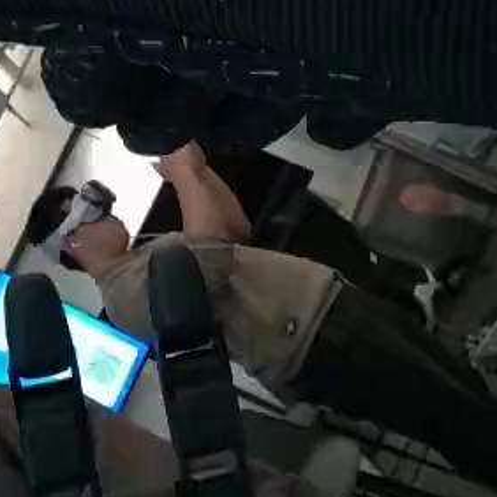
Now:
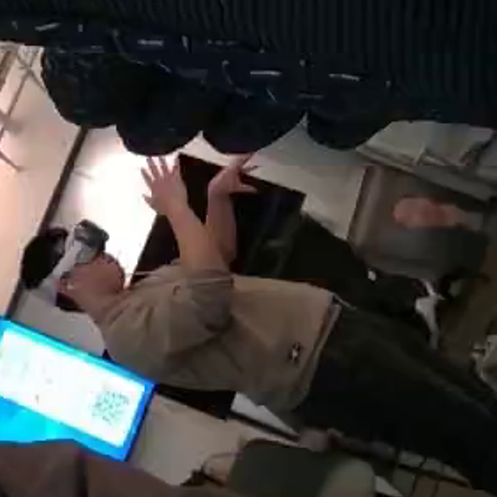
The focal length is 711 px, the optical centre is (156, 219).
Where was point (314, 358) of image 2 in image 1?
[310, 333]
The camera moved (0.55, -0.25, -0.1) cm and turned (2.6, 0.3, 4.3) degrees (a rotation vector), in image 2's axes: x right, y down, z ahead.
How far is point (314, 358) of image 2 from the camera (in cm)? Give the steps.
In image 1: (310, 333)
Lens distortion: small
Corrected for the turn = (310, 333) rotated by (-2.6, -0.3, -4.3) degrees = (317, 354)
Shift in y = 354 - 358 = -4 px, too small to triangulate
Depth: about 127.9 cm
